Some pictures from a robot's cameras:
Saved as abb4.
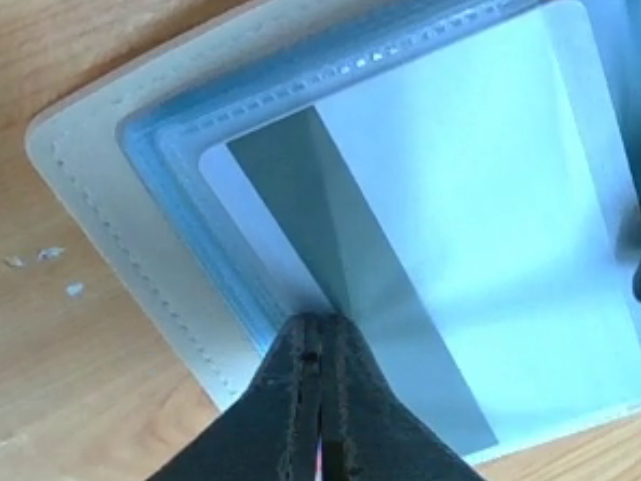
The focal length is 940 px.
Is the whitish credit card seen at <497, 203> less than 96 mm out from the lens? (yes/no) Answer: no
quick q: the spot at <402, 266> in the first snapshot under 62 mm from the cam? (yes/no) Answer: no
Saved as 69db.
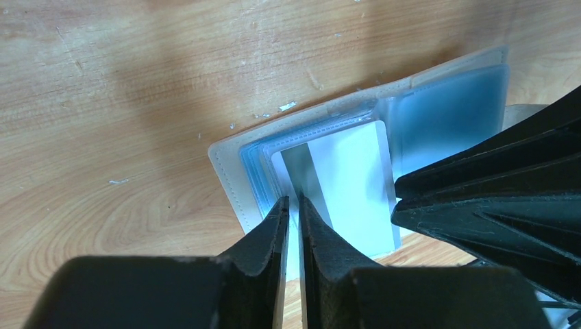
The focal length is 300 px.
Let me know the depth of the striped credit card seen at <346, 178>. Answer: about 152 mm
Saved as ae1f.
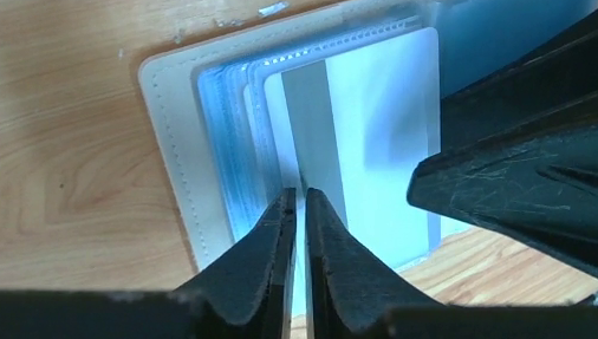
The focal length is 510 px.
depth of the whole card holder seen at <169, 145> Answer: about 140 mm
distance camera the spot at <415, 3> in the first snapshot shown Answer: about 124 mm
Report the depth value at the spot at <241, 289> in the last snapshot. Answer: about 79 mm
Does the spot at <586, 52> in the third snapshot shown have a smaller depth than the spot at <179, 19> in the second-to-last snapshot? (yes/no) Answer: no
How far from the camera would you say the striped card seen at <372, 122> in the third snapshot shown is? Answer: about 153 mm
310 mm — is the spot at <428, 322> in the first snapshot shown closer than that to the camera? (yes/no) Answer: yes
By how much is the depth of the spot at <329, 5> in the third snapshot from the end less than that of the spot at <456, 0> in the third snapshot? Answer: 35 mm
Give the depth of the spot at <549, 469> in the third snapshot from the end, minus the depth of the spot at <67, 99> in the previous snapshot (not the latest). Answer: 116 mm
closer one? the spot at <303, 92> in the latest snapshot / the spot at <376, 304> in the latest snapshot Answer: the spot at <376, 304> in the latest snapshot
